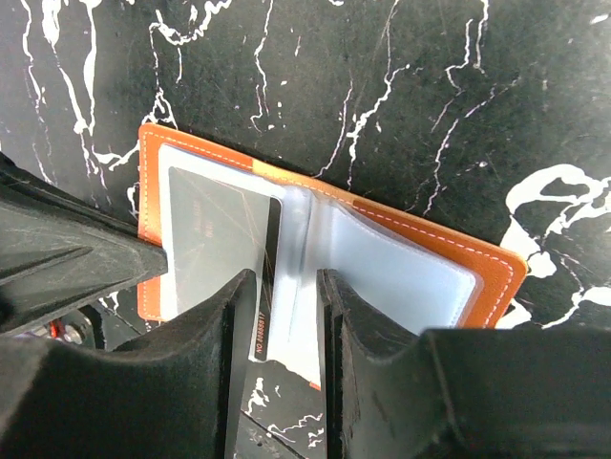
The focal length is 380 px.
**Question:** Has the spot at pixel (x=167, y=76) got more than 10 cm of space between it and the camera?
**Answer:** yes

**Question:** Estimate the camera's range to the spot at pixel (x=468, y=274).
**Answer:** roughly 12 cm

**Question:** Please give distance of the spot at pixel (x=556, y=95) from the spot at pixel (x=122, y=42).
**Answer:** roughly 16 cm

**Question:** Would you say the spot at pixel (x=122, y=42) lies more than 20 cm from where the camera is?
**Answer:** no

